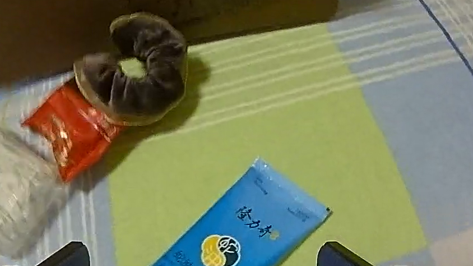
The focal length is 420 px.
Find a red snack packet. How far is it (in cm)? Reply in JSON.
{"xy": [79, 134], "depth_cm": 22.0}
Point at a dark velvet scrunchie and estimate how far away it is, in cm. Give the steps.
Pixel: (132, 101)
Endpoints: (102, 110), (175, 29)
Apparent span = √((175 - 102)² + (110 - 29)²) = 109 px
Real span ≈ 5.9 cm
Distance from the camera = focal length · real span / apparent span = 420 · 5.9 / 109 = 22.7 cm
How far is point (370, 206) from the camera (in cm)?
18.5
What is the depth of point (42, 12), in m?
0.225
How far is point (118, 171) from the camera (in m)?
0.227
